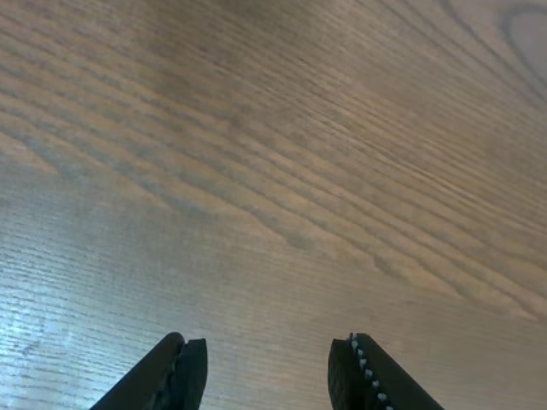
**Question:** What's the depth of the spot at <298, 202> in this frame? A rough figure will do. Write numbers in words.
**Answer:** Thirty-two centimetres.

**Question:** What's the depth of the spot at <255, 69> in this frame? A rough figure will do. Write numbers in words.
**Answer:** Thirty centimetres.

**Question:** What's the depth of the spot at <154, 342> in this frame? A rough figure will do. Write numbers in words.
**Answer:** Twenty-nine centimetres.

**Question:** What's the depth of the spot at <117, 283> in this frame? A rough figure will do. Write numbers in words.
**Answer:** Twenty-seven centimetres.

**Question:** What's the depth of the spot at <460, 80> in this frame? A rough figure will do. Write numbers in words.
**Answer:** Thirty-six centimetres.

